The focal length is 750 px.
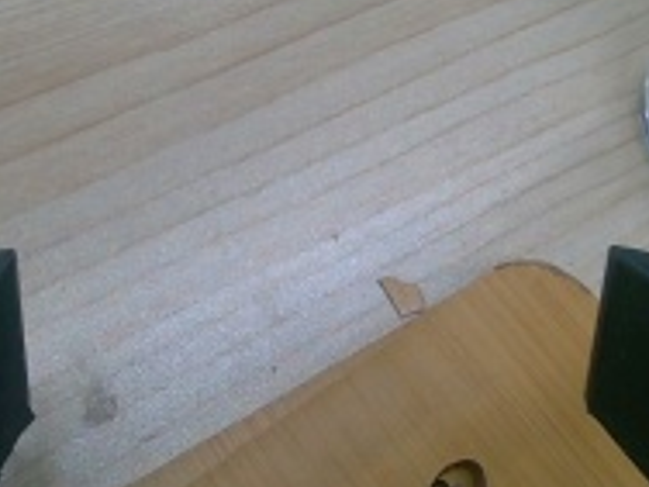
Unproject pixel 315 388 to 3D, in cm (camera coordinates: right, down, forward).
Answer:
(-0.2, 2.4, 12.5)

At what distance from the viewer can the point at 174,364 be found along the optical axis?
0.125 meters

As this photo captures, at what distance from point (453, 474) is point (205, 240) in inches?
2.31

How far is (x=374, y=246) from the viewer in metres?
0.146

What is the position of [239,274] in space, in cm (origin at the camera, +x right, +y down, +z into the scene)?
(-1.6, 0.6, 13.6)

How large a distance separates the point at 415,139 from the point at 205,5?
5.4cm

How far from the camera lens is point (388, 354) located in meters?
0.129

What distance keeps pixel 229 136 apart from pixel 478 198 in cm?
5.2

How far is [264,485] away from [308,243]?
4.7 centimetres

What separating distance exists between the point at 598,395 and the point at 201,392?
6.1 centimetres

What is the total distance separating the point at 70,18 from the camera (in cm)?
15.1

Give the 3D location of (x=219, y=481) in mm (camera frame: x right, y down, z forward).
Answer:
(-16, 36, 113)

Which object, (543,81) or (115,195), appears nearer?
(115,195)

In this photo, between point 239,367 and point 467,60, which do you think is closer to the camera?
point 239,367

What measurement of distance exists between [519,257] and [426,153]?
0.028 metres

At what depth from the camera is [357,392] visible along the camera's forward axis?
0.124 m

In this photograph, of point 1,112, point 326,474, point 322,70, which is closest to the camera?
point 326,474

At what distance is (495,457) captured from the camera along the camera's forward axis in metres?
0.125

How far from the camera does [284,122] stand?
15.3cm

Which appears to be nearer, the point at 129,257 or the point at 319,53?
the point at 129,257

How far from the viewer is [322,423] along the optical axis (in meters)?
0.121

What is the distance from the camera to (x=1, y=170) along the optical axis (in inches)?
5.20

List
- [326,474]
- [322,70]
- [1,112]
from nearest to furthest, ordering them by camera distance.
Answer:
[326,474], [1,112], [322,70]
